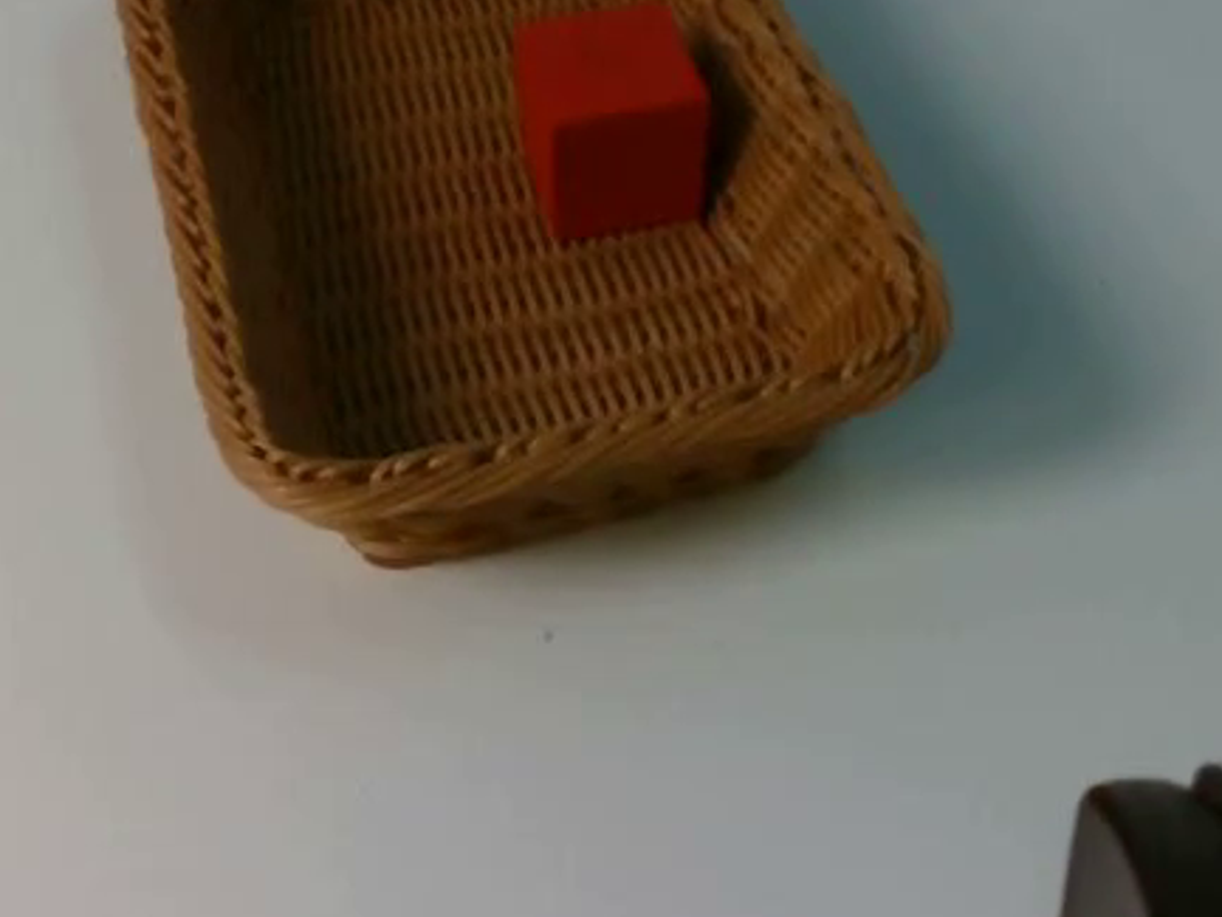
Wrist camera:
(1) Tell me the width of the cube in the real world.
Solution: ~5.9 cm
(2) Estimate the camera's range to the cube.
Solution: ~52.8 cm
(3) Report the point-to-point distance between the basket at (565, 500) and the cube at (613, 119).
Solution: ~12.3 cm
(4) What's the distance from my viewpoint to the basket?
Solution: ~48.4 cm
